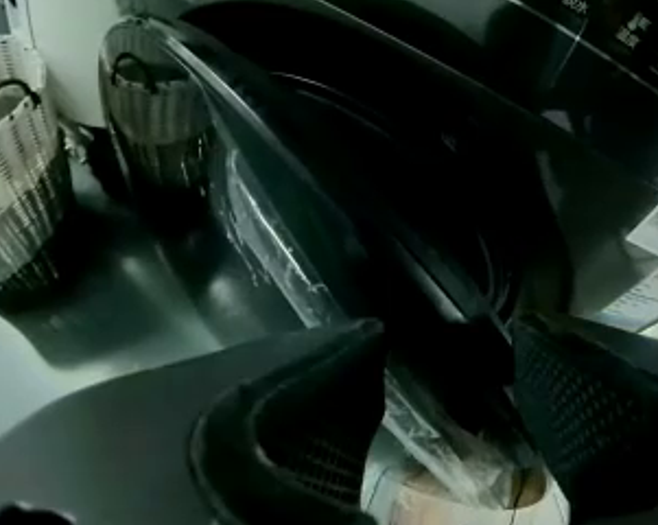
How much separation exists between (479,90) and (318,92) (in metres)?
0.10

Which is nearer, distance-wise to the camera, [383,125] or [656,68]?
[656,68]

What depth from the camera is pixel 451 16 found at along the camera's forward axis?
112mm

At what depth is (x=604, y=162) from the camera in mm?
123

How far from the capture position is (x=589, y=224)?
0.511 feet

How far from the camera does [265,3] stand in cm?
15.7

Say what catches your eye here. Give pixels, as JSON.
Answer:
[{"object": "darker basket", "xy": [154, 112]}, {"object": "washing machine door", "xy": [263, 208]}]

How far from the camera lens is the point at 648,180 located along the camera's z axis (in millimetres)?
117

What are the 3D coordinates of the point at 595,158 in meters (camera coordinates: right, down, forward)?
(0.133, -0.046, 0.124)

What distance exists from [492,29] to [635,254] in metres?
0.17

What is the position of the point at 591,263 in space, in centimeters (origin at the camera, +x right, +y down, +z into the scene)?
(16.9, 1.2, 17.8)

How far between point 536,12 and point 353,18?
92 mm

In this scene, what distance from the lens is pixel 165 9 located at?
0.20 metres

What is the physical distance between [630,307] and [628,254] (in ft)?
0.22

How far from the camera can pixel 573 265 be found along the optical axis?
0.19 metres

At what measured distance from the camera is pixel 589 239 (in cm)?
16.4
